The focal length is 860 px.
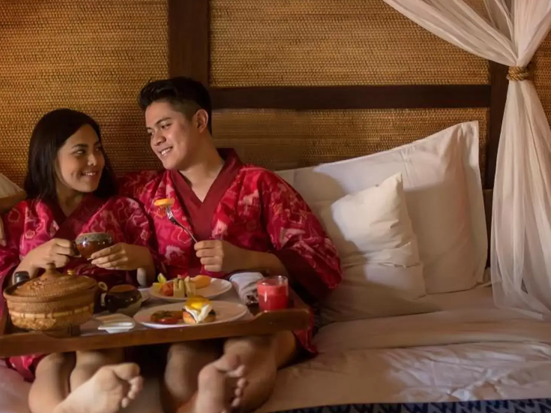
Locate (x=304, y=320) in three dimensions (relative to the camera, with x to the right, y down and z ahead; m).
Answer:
(0.07, 0.28, 2.09)

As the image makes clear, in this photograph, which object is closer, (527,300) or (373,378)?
(373,378)

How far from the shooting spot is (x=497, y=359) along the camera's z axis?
2.36 m

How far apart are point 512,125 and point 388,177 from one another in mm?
416

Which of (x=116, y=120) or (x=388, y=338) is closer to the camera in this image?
(x=388, y=338)

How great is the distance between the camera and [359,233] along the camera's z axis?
108 inches

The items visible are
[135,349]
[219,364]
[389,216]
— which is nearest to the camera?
[219,364]

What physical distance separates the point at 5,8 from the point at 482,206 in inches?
70.3

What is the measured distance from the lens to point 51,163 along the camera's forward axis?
8.40ft

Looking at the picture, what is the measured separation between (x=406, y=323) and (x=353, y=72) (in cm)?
97

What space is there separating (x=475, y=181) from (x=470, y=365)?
37.1 inches

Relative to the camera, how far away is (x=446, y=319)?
8.72ft

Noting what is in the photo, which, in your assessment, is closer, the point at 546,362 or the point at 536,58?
the point at 546,362

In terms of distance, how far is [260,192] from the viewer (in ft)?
8.77

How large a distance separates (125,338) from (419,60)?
1.67m

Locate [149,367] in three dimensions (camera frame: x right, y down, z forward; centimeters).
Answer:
(-33, 42, 224)

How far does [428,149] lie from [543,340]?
0.81m

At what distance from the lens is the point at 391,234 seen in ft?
9.03

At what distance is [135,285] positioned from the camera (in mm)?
2515

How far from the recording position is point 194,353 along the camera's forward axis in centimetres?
207

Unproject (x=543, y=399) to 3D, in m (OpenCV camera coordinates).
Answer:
(0.62, 0.45, 2.10)

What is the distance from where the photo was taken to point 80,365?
2.01 m

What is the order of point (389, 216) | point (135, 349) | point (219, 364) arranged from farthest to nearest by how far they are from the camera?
point (389, 216) > point (135, 349) > point (219, 364)
